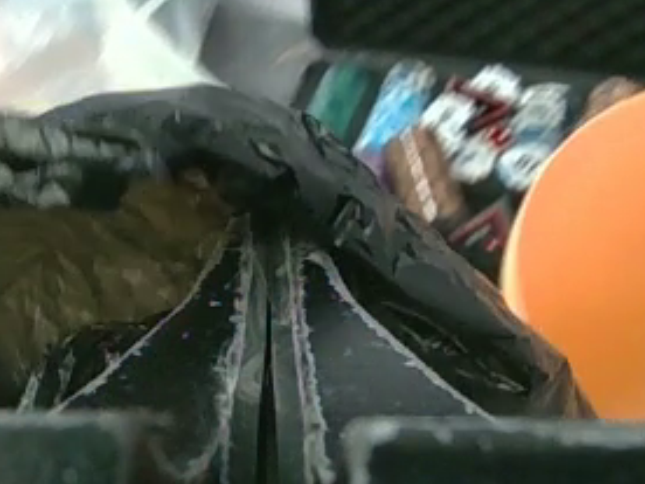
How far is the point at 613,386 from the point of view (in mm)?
548

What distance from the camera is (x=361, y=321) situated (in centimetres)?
10.3

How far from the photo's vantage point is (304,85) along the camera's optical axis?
79.9 centimetres

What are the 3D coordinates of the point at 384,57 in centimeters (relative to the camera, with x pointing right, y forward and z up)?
(4.9, 80.7, 15.0)

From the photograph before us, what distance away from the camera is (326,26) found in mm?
814

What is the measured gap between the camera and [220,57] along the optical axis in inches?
36.75

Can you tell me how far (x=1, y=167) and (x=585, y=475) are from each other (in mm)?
148

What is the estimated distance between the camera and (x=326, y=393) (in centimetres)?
8.5

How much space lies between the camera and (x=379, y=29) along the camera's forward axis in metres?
0.796

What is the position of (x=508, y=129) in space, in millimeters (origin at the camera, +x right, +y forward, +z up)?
(133, 731, 82)

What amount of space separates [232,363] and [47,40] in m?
0.690

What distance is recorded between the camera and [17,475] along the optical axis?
0.034m

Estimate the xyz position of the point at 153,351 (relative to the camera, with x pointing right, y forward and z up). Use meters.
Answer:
(-0.016, 0.094, -0.010)

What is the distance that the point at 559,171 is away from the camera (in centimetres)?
46.3
